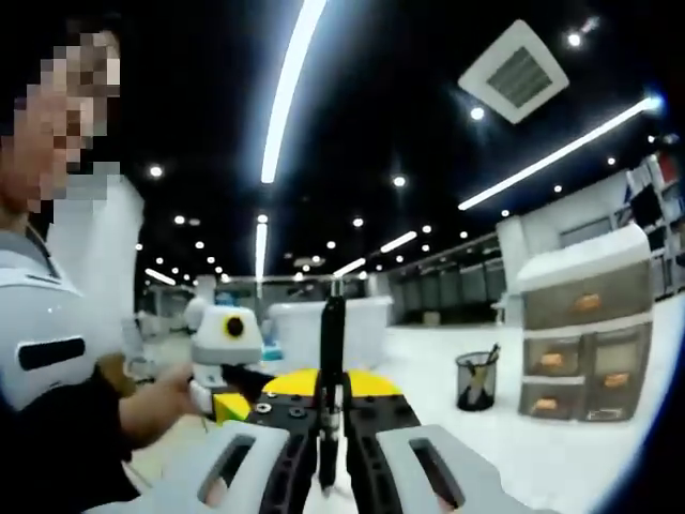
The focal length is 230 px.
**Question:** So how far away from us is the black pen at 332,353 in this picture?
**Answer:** 0.110 m

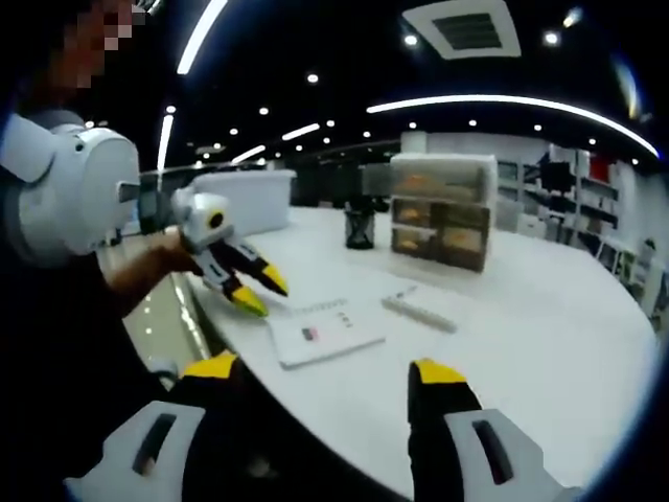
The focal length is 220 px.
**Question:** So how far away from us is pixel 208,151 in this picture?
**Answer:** 5.074 m

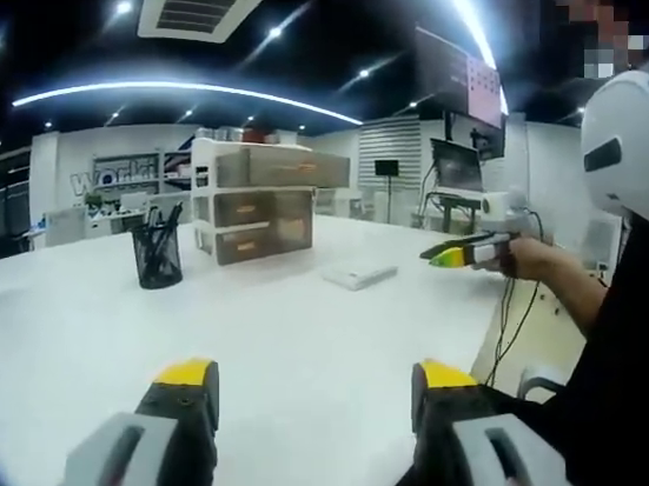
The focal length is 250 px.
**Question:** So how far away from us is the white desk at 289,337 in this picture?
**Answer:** 0.236 m

